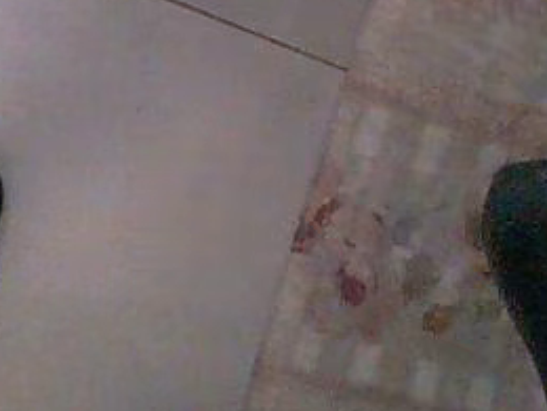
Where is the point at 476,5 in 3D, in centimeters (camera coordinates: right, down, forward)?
(15.8, -15.8, 68.4)

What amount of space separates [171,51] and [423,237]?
0.821 ft

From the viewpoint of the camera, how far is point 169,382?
661mm

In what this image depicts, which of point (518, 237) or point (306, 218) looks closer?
point (518, 237)

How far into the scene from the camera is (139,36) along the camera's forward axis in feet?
1.989

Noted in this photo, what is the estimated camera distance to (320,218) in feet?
2.213

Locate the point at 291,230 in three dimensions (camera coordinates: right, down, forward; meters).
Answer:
(0.011, 0.018, 0.670)

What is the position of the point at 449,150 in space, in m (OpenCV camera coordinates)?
(0.136, -0.045, 0.697)

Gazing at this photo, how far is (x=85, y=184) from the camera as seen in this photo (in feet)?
2.011

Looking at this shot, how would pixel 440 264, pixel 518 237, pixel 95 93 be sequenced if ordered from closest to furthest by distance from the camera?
pixel 518 237, pixel 95 93, pixel 440 264

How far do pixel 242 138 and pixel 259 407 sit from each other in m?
0.211

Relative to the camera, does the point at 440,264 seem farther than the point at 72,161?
Yes

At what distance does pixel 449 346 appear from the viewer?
0.724 meters

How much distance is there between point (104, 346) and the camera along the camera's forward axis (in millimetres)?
640

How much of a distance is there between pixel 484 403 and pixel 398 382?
0.078 meters

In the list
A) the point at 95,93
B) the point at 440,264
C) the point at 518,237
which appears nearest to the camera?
the point at 518,237

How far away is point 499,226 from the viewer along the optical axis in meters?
0.106

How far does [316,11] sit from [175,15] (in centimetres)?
11.0

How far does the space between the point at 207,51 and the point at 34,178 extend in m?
0.159

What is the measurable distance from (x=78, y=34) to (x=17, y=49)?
0.046 metres

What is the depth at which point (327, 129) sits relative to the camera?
665 mm

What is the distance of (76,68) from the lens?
0.596m
